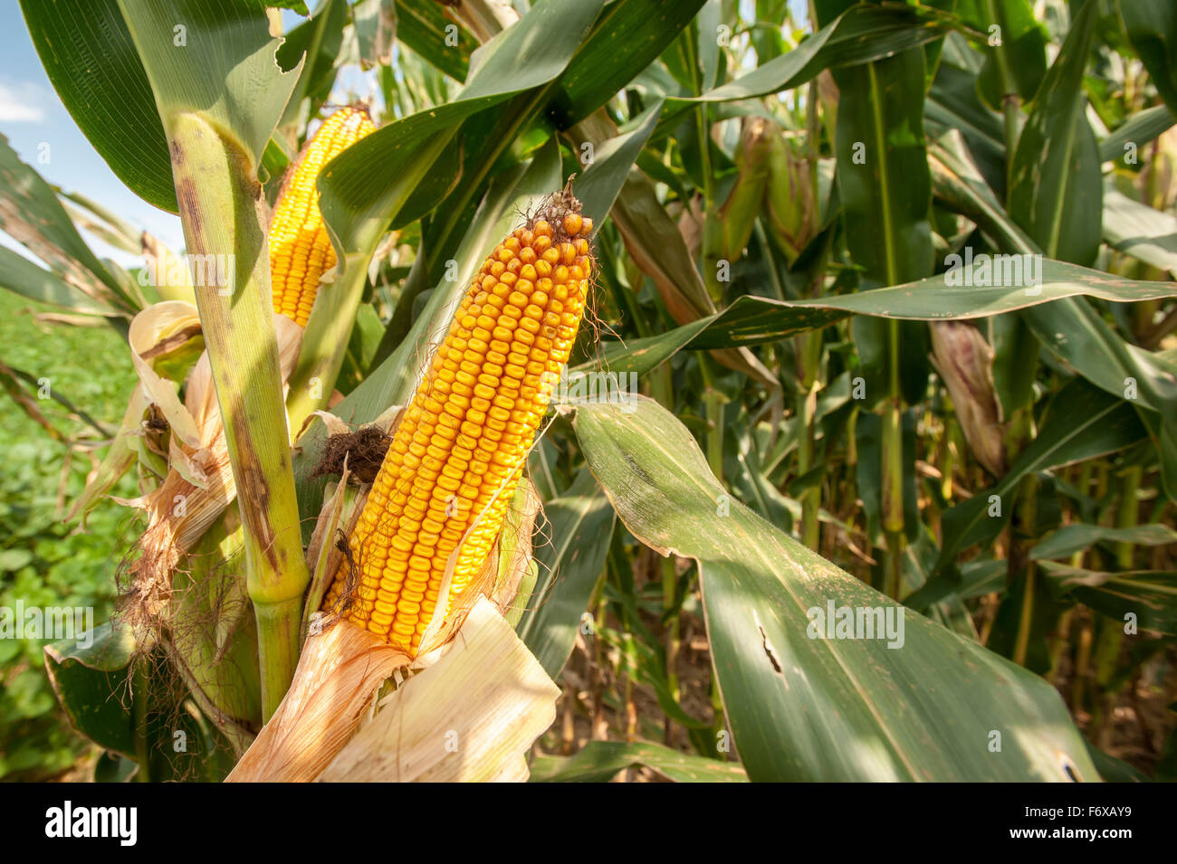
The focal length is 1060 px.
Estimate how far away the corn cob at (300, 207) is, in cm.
55.8
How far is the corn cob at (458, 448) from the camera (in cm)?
41.0
